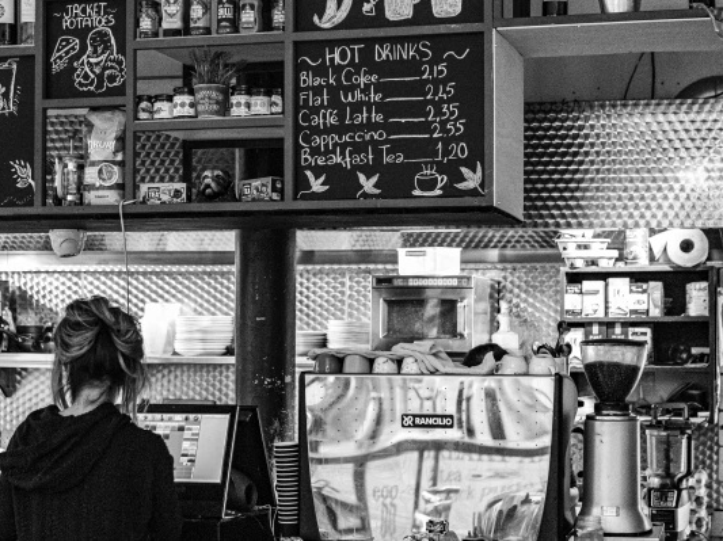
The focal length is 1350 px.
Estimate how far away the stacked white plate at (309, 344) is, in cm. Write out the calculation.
Edge pixels: (295, 341), (327, 341)
True span ≈ 18.4 cm
Span in pixels = 327 - 295 = 32 px
Distance from the camera = focal length · true span / span in pixels = 1350 · 18.4 / 32 = 776.2 cm
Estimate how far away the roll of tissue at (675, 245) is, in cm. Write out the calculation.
Edge pixels: (650, 247), (709, 247)
True span ≈ 33.3 cm
Span in pixels = 709 - 650 = 59 px
Distance from the camera = focal length · true span / span in pixels = 1350 · 33.3 / 59 = 761.9 cm
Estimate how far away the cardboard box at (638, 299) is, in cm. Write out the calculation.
Edge pixels: (638, 282), (638, 316)
True span ≈ 19.7 cm
Span in pixels = 316 - 282 = 34 px
Distance from the camera = focal length · true span / span in pixels = 1350 · 19.7 / 34 = 782.2 cm
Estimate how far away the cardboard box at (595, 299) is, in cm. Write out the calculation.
Edge pixels: (593, 280), (593, 317)
True span ≈ 21.3 cm
Span in pixels = 317 - 280 = 37 px
Distance from the camera = focal length · true span / span in pixels = 1350 · 21.3 / 37 = 777.2 cm
